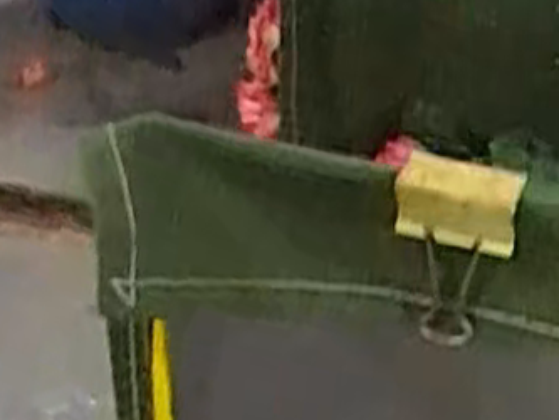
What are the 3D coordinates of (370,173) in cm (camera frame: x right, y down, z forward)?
(2.3, -0.9, 31.6)

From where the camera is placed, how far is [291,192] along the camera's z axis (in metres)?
0.338

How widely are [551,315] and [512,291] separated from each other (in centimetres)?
1.3

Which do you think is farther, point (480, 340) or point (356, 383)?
point (356, 383)

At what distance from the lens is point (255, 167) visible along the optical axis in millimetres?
338

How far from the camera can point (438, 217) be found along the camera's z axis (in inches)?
12.47

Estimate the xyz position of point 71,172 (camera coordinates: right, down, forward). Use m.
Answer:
(-0.285, -0.052, 1.788)

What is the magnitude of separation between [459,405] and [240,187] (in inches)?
3.87

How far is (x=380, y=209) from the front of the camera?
1.065 ft

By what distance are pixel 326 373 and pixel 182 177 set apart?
0.275ft

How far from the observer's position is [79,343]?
1658 millimetres

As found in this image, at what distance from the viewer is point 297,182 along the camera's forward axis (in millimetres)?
334

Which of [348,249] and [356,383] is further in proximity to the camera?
[356,383]

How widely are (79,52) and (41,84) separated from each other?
0.104m

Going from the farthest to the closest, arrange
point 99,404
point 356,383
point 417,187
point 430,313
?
1. point 99,404
2. point 356,383
3. point 430,313
4. point 417,187

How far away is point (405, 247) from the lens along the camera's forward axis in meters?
0.331

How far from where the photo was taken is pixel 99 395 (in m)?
1.626

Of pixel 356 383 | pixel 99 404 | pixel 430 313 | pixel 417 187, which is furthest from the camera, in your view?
pixel 99 404

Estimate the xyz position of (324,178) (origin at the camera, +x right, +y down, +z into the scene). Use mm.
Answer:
(12, -8, 328)

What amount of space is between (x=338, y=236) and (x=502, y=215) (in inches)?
1.94

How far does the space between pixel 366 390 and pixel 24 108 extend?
159.6cm

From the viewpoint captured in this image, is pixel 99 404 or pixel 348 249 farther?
pixel 99 404

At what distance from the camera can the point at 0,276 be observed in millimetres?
1767
